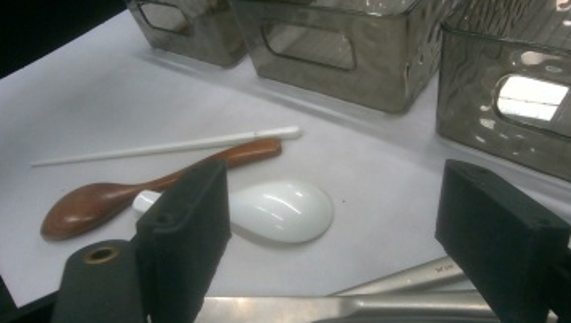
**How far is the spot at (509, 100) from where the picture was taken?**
22.6 centimeters

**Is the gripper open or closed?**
Open

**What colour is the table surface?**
White

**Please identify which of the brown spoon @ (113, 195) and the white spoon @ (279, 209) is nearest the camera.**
The white spoon

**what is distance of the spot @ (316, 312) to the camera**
15.9 centimeters

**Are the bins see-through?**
Yes, the bins are see-through.

